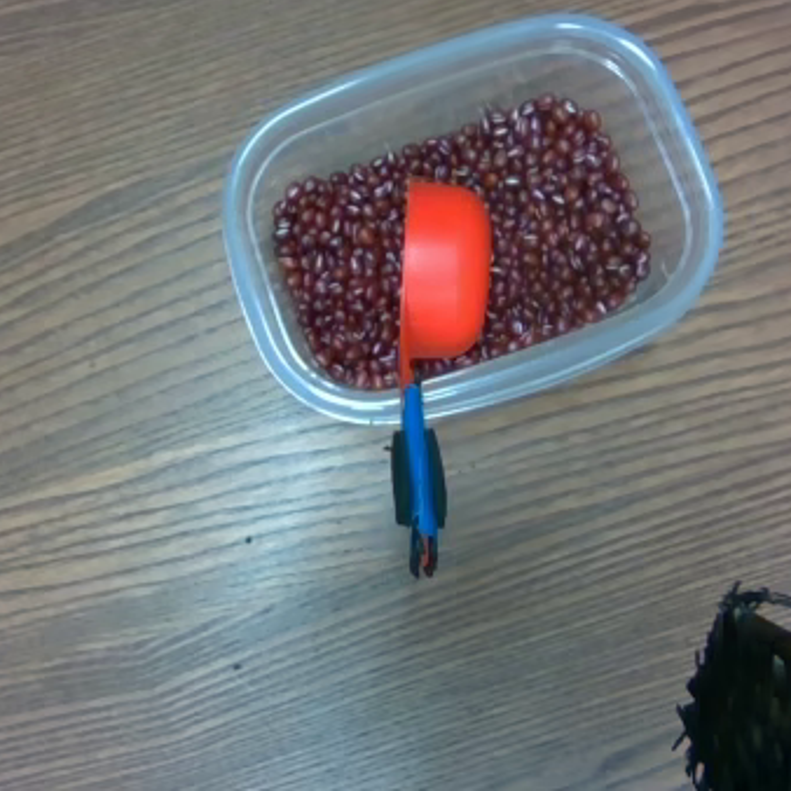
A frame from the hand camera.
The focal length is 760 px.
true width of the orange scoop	29 mm
